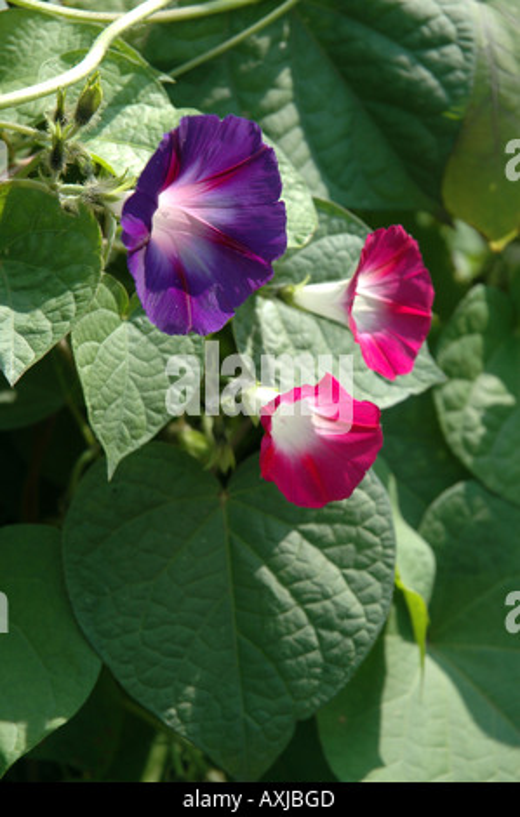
For this image, determine the depth of the large green leaf at <225, 597>.
(A) 3 inches (B) 17 inches (C) 5 inches (D) 10 inches
-> B
Say the depth of the flower trumpet shape at <204, 223>.
(A) 32 inches (B) 47 inches (C) 22 inches (D) 15 inches
-> D
What's the camera's distance to the unopened bud at <89, 101>?
(A) 15 inches (B) 27 inches
-> A
What's the camera-distance offset of the point at <489, 322> beyond the point at <380, 284>?
(A) 5 inches (B) 3 inches (C) 2 inches (D) 8 inches
-> A
How much distance lies between the large green leaf at <225, 597> and the flower trumpet shape at <204, 223>, point to point?
(A) 5 inches (B) 9 inches
-> A
Are the camera and the point at <240, 212> separated by more than 40 inches?
(A) No (B) Yes
-> A
From the viewpoint of this shot, is the point at <188, 313> under 8 inches away?
(A) No (B) Yes
-> A
